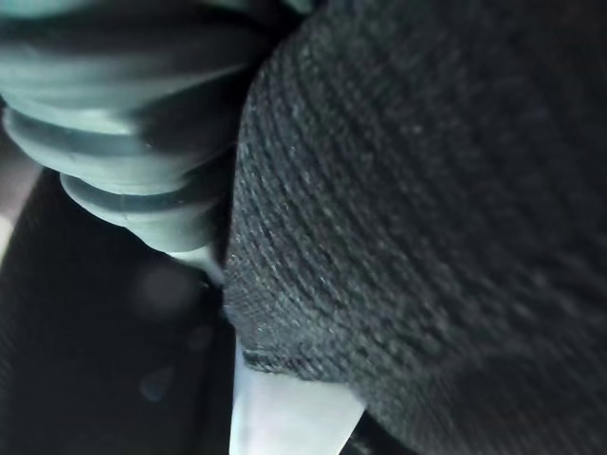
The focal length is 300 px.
From the viewpoint of this photo, the surface at (520, 422) is 3.5 cm away.
The straight-line distance between the surface at (528, 221) and the surface at (520, 422) is 2.4 cm.
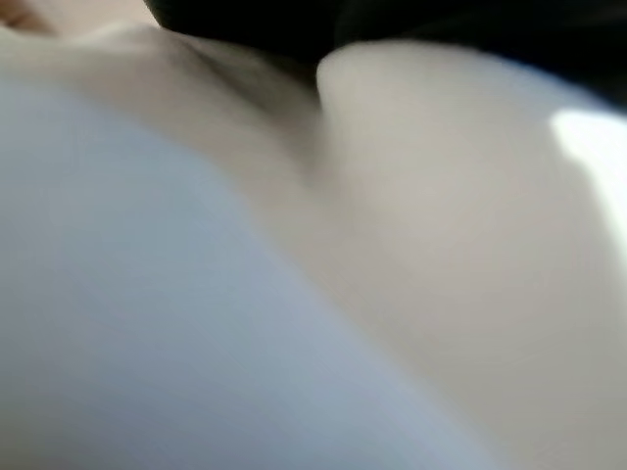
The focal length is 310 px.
From the viewpoint of this photo, the surface at (450, 235) is 7.4 cm away.
The straight-line distance between the surface at (426, 426) and the surface at (450, 235) is 4.2 cm.
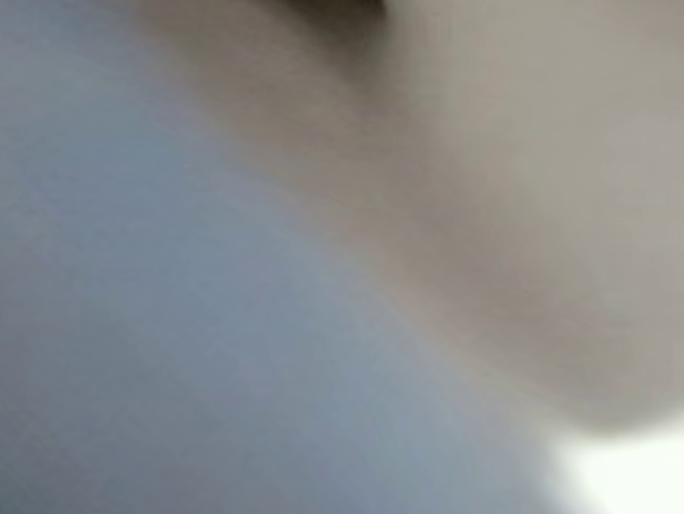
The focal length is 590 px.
From the viewpoint of this photo, the surface at (388, 227) is 9.9 cm away.
The straight-line distance between the surface at (624, 112) and the surface at (556, 407) is 5.0 cm.
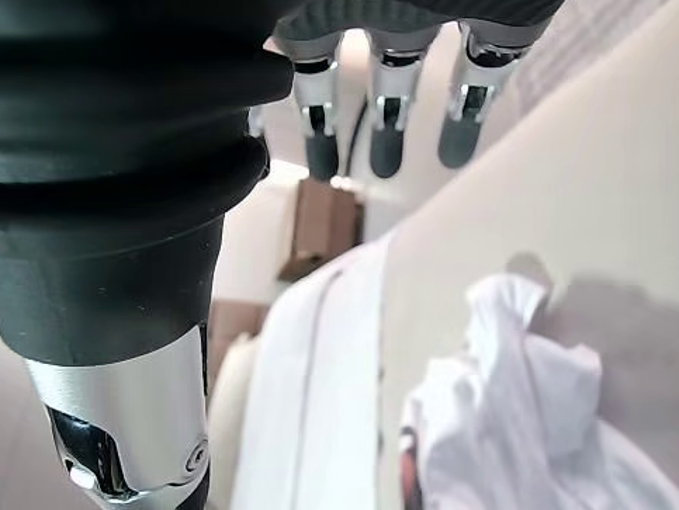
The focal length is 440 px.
From the viewpoint of this photo, the surface at (128, 356) is 6.4 cm away.
The straight-line distance between the surface at (617, 410) and the surface at (235, 146) is 33.8 cm.
